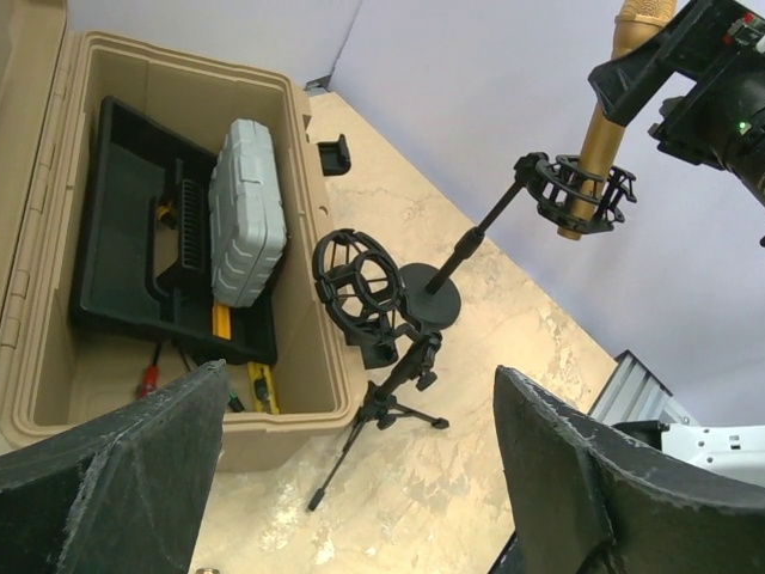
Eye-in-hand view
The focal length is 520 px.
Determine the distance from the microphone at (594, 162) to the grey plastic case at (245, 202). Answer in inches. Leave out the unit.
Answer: 13.4
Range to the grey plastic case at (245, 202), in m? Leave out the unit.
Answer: 0.504
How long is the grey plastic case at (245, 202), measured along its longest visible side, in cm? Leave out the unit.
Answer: 21.2
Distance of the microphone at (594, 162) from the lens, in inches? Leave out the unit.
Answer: 19.3
